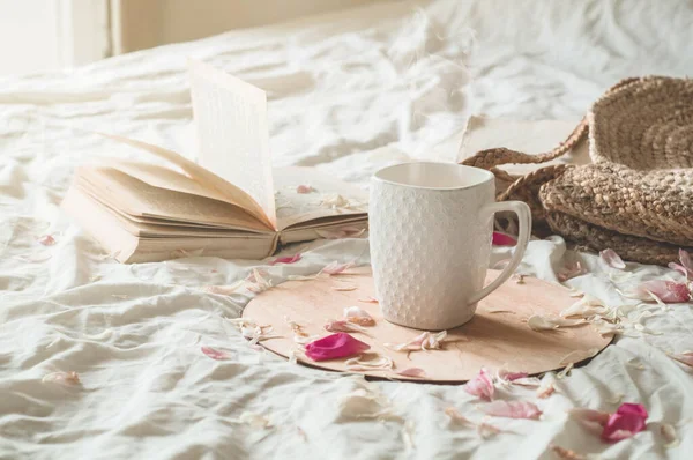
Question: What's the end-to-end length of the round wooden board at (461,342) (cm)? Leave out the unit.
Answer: 23.3

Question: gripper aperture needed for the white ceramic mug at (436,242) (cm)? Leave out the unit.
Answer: 10.4

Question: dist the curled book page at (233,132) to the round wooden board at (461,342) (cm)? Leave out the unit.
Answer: 30.3

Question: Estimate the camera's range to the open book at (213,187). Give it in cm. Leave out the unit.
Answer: 106.6

